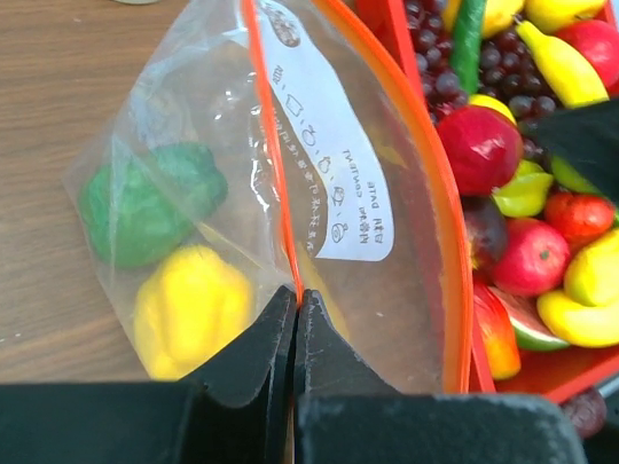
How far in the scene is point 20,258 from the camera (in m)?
0.318

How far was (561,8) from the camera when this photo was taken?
439 millimetres

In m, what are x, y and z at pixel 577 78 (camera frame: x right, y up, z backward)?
(0.244, 0.140, -0.392)

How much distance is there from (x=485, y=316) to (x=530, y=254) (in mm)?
70

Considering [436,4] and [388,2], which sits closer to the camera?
[388,2]

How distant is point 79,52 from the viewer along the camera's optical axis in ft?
1.128

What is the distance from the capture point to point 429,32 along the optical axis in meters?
0.380

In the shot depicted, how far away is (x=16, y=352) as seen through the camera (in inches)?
12.30

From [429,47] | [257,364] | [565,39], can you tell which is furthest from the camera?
[565,39]

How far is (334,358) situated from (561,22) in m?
0.504

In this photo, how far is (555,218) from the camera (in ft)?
1.415

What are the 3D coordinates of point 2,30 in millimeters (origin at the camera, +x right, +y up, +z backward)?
(-223, 147, -327)

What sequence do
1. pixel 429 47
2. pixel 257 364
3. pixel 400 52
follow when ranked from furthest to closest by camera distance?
1. pixel 429 47
2. pixel 400 52
3. pixel 257 364

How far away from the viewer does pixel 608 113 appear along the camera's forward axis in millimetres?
215

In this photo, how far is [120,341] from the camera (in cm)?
33.6

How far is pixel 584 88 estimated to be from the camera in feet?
1.301

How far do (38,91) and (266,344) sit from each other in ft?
1.078

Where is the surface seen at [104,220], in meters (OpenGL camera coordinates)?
(-0.139, 0.008, -0.308)

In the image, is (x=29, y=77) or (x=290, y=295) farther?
(x=29, y=77)

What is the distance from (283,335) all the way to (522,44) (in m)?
0.466

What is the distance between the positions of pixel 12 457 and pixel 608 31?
1.839 feet

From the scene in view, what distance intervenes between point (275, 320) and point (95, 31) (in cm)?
33.7

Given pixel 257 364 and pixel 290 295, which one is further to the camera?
pixel 290 295
